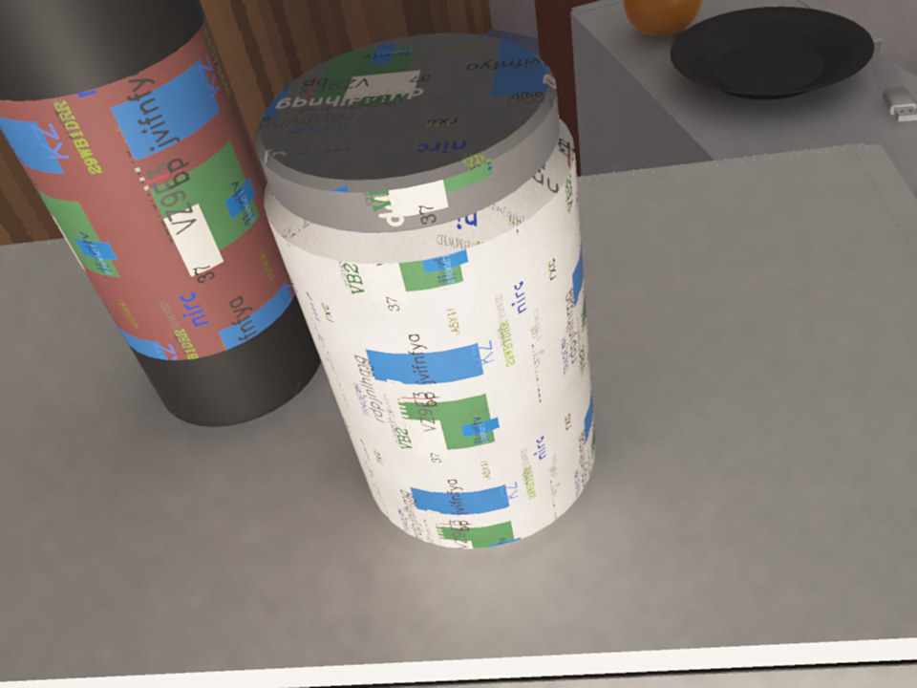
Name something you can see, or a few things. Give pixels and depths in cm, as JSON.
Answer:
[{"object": "jar", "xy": [441, 277], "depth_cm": 20.4}, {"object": "USB stick", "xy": [900, 103], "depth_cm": 57.6}]

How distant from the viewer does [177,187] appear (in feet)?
0.918

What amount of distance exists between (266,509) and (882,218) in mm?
297

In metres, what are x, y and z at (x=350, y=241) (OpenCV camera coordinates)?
(-0.026, -0.025, 0.204)

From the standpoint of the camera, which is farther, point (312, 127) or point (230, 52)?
point (230, 52)

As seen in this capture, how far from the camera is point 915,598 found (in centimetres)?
25.4

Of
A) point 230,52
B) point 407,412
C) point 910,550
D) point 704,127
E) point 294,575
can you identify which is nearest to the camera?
point 407,412

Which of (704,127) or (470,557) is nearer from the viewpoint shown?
(470,557)

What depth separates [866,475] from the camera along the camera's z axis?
287mm

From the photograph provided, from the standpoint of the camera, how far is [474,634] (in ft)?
0.880

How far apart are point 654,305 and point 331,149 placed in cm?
20.0

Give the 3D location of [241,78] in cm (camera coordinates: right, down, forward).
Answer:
(-84.5, -103.0, 327.4)

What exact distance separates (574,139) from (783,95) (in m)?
2.389

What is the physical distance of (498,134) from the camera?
197 mm

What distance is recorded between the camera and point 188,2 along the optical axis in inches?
10.45

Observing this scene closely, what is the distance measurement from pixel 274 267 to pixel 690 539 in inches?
7.17

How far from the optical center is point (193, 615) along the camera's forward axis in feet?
0.948

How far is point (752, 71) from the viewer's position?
0.645m
